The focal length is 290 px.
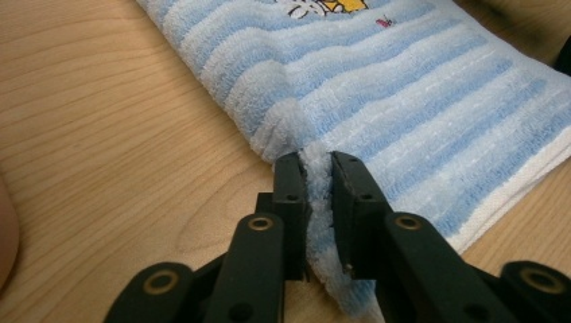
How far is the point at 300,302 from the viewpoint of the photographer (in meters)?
0.094

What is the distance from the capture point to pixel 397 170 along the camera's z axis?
102 mm

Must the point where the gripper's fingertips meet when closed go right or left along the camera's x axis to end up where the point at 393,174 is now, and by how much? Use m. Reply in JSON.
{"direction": "right", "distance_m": 0.028}

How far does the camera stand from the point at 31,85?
12.7cm

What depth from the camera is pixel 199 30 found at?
0.112 m

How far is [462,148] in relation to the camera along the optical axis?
0.113 metres

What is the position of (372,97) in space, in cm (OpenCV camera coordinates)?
(3.5, -2.6, 11.8)

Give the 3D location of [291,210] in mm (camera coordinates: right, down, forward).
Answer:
(1, 12, 73)

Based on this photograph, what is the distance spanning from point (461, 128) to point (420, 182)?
0.037 metres

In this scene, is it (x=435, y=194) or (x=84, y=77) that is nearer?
(x=435, y=194)

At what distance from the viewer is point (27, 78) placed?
0.128 m

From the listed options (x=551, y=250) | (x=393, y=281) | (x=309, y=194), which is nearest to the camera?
(x=393, y=281)

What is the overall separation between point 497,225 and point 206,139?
0.117 meters

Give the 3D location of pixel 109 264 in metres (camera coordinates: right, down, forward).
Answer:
(-0.058, 0.034, 0.096)

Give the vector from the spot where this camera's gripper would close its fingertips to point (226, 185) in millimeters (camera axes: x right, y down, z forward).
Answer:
(-32, 2, 0)

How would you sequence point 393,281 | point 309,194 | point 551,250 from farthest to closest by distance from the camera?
point 551,250 → point 309,194 → point 393,281

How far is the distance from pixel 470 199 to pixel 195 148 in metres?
0.104

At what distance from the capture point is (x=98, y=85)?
0.131 metres

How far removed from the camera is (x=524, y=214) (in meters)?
0.119

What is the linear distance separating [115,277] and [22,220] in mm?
40

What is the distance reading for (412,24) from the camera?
16.1cm

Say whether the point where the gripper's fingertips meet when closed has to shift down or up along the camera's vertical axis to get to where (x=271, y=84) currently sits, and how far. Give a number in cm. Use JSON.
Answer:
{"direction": "up", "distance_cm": 3.4}

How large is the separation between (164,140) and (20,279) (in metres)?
0.063

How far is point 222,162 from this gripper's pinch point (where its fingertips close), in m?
0.036

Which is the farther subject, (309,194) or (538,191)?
(538,191)

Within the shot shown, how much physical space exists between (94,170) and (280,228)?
0.278ft

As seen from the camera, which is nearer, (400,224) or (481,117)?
(400,224)
